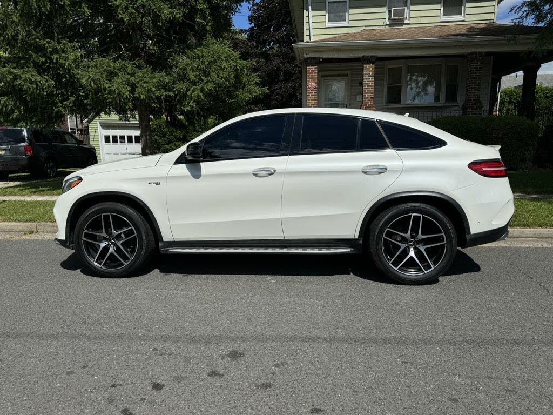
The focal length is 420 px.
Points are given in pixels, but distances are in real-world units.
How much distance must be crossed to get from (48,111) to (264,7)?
71.3 feet

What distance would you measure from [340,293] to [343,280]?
14.3 inches

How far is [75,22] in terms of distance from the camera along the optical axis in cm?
1086

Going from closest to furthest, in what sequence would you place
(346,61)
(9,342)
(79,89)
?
(9,342) → (79,89) → (346,61)

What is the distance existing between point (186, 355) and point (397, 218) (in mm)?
2392

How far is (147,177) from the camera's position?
4379mm

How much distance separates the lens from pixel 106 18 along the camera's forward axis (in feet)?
36.5

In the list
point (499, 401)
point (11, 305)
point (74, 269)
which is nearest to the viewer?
point (499, 401)

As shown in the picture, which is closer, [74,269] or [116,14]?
[74,269]

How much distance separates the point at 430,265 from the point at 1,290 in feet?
14.4

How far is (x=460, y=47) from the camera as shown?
13.8 metres

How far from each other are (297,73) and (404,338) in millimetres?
25801

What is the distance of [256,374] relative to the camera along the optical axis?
2.70 metres

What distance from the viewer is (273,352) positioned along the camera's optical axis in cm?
297

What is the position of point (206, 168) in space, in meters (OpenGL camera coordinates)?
(-0.73, 0.40, -4.33)

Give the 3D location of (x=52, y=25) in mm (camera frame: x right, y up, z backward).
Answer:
(-5375, 4377, -10008)

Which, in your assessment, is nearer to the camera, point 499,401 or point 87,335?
point 499,401

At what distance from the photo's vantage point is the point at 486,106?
1594 cm

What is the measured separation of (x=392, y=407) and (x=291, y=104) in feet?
86.0

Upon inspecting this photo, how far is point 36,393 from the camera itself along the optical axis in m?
2.52

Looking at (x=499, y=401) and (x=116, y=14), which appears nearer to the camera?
(x=499, y=401)

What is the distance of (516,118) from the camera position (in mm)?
12500

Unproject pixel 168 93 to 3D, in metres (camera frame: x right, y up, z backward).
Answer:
(-2.74, 2.89, -10.55)
